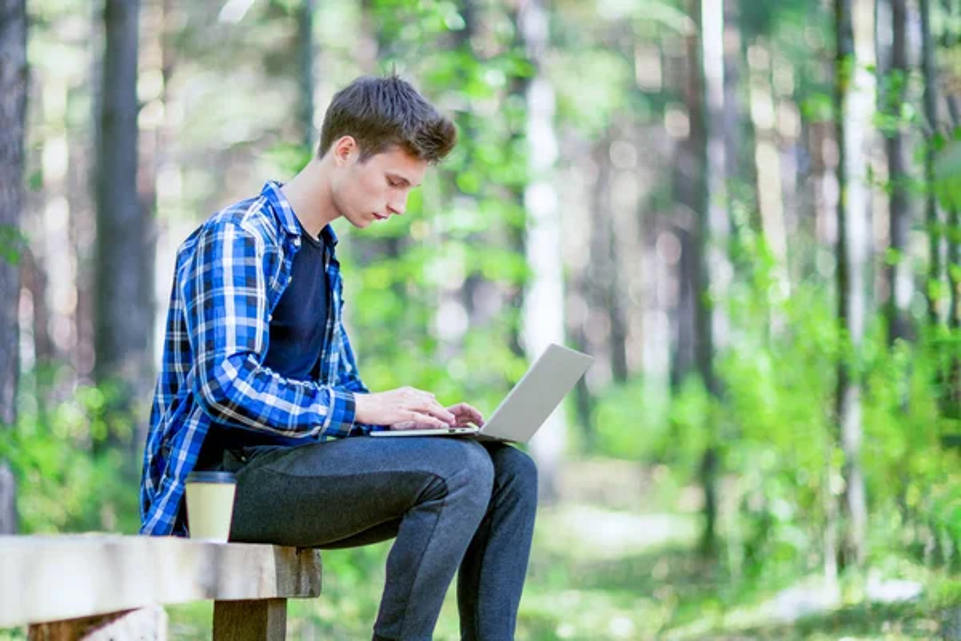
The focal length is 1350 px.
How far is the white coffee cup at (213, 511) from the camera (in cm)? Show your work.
Edges: (210, 470), (210, 541)
Physical span ~ 16.7 cm
Span in the image = 541 - 470 = 71 px
Depth = focal length * physical span / span in the image = 1350 * 16.7 / 71 = 317.5 cm
